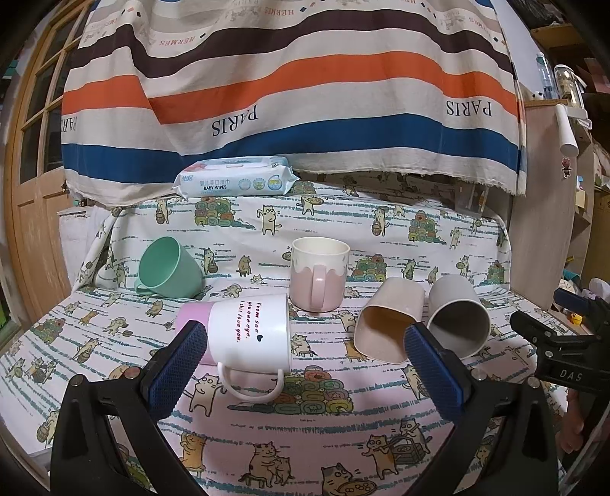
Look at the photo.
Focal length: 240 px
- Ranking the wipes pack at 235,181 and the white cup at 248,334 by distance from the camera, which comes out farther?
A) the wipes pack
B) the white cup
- A)
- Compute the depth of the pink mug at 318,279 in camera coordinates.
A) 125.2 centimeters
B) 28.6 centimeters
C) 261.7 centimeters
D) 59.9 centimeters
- B)
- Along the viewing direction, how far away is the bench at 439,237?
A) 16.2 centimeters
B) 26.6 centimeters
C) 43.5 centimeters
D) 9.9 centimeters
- C)
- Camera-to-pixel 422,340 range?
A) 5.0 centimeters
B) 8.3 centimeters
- B)
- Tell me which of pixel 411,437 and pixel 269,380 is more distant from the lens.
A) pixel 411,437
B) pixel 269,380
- B)
